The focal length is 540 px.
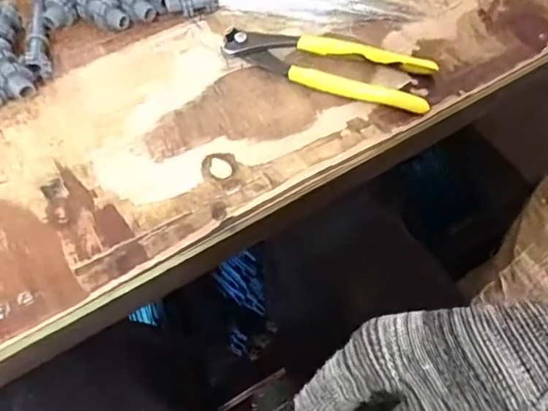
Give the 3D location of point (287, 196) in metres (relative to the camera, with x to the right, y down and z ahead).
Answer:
(0.009, -0.006, 0.374)

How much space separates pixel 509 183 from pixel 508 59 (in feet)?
2.265

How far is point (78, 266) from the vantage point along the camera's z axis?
0.347m

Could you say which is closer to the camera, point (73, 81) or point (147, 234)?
point (147, 234)

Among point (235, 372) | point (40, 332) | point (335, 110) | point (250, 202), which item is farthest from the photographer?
point (235, 372)

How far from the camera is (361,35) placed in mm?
443

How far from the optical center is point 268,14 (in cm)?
46.0

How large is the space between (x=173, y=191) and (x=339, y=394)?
20.0 cm

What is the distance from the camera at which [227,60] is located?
1.401 feet

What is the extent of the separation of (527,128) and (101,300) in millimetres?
874

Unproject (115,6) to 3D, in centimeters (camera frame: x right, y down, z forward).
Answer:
(-12.4, -15.6, 43.4)

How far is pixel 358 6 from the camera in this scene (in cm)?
45.7

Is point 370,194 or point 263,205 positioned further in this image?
point 370,194

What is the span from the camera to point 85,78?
42.4 cm

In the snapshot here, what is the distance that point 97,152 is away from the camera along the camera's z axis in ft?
1.279

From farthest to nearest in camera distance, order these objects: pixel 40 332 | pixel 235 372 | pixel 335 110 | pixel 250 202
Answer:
pixel 235 372
pixel 335 110
pixel 250 202
pixel 40 332

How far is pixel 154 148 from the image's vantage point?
1.285 feet

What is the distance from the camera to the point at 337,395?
0.220 metres

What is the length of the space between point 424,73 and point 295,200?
145 mm

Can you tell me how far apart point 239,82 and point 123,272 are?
171 millimetres

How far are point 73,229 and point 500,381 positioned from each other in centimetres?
27.8

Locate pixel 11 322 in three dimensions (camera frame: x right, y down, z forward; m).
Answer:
(-0.156, 0.069, 0.333)
